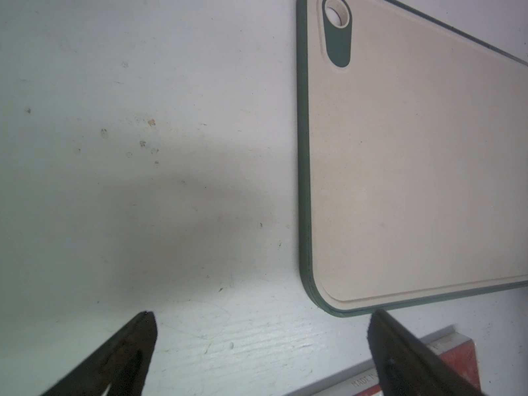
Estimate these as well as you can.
Estimate the distance between the fingertips and the spot located at (457, 356). Answer: Straight-line range from the fingertips to the spot located at (457, 356): 8.9 inches.
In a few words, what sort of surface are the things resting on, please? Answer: A pale, slightly dirty flat surface
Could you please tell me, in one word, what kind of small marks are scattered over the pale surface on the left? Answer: Specks
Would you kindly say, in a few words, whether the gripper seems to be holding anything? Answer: No, it looks empty
